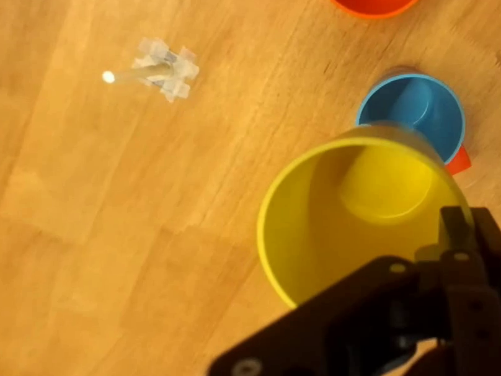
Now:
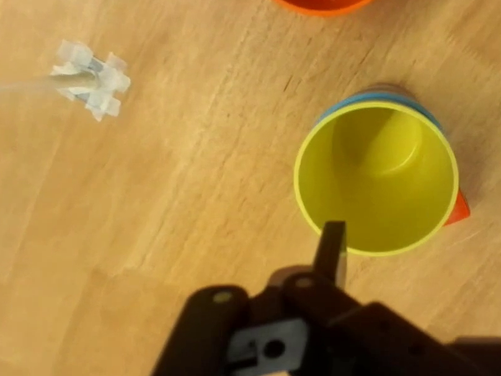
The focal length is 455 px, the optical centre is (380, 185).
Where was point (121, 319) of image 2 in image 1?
[183, 269]
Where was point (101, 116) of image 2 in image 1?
[173, 98]
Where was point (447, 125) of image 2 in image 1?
hidden
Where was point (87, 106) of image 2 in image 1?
[161, 90]
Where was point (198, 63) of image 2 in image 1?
[254, 53]
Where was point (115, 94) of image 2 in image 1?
[186, 80]
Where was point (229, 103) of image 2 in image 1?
[279, 85]
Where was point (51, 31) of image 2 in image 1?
[133, 30]
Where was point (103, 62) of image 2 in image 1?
[176, 55]
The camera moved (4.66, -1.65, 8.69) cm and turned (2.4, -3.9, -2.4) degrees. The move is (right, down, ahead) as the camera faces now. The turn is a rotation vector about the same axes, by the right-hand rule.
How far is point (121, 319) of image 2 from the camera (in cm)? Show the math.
In image 1: (183, 269)
Lens distortion: small
Corrected for the turn = (183, 269) rotated by (-2.4, 3.9, 2.4) degrees = (214, 279)
Disparity in x = 214 - 121 = 93 px
Pixels from centre = 214 - 380 = -166 px
Depth = (focal length * move right - pixels from centre * move ahead) / disparity = (455 * 4.66 - (-166) * 8.69) / 93 = (2120.3 - (-1442.54)) / 93 = 3562.84 / 93 = 38.3 cm
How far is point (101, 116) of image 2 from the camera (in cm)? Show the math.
In image 1: (173, 98)
Lens distortion: small
Corrected for the turn = (173, 98) rotated by (-2.4, 3.9, 2.4) degrees = (214, 112)
Disparity in x = 214 - 101 = 113 px
Pixels from centre = 214 - 380 = -166 px
Depth = (focal length * move right - pixels from centre * move ahead) / disparity = (455 * 4.66 - (-166) * 8.69) / 113 = (2120.3 - (-1442.54)) / 113 = 3562.84 / 113 = 31.5 cm
